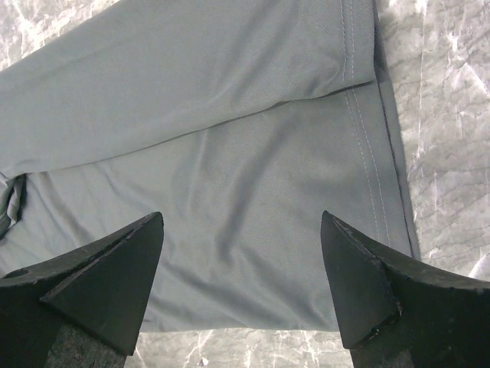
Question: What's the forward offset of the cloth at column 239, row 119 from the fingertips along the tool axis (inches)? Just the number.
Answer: 4

